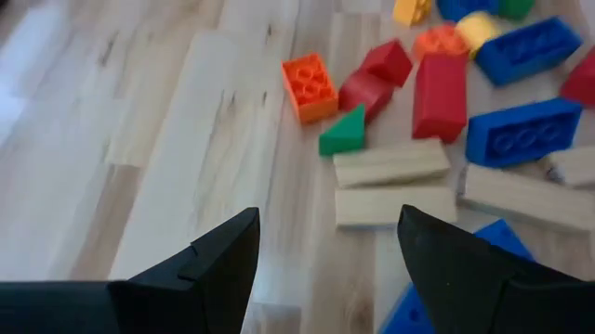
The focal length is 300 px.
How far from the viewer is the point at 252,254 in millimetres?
93

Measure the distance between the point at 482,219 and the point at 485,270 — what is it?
0.510 ft

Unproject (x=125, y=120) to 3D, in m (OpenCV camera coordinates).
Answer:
(-0.147, -0.042, 0.250)

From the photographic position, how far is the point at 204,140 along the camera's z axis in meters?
0.24

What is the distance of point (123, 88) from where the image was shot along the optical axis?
26.4 centimetres

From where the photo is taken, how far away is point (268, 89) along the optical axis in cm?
25.4

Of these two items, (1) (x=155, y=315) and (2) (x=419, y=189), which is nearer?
(1) (x=155, y=315)

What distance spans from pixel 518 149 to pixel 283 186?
0.527 ft

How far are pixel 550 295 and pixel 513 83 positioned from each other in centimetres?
24.8

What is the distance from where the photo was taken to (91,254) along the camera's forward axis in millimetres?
205

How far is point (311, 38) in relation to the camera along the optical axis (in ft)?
0.90

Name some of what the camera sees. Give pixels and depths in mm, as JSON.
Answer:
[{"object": "desk", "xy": [168, 139], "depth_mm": 240}]

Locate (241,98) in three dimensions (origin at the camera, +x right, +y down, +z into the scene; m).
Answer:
(-0.049, -0.059, 0.251)

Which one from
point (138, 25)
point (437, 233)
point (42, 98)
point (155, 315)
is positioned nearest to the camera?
point (155, 315)

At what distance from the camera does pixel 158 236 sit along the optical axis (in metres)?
0.21

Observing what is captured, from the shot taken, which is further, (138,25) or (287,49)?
(138,25)

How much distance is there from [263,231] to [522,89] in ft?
0.75

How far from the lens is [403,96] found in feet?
0.80
